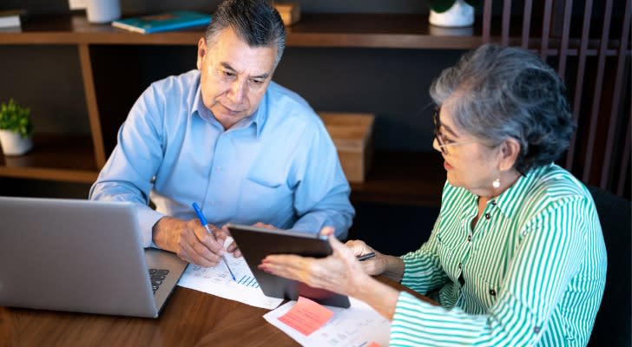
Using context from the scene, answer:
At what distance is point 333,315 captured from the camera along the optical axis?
1.35m

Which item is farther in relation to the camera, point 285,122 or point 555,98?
point 285,122

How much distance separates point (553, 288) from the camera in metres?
1.17

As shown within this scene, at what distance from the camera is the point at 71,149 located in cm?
285

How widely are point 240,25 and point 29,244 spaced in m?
0.79

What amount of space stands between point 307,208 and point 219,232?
1.55 feet

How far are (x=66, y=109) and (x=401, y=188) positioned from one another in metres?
1.72

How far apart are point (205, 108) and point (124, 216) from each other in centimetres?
76

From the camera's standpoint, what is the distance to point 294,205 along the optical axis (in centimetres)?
199

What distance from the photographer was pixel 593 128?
83.7 inches

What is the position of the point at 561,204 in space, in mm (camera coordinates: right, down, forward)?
(489, 61, 1215)

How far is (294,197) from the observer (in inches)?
78.4

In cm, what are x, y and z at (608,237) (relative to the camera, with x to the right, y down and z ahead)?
(71, 15, 147)

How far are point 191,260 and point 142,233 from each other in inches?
7.4

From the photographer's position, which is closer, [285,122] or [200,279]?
[200,279]

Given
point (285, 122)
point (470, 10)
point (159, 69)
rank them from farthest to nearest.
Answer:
point (159, 69) > point (470, 10) > point (285, 122)

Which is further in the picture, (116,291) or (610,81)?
(610,81)

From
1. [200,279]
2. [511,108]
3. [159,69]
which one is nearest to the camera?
[511,108]

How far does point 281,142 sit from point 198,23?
2.68 feet

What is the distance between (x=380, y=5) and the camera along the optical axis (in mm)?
2543

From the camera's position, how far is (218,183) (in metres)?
1.92

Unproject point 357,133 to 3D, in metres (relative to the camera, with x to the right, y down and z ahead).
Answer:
(0.17, -0.16, 2.46)

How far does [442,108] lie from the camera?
51.3 inches
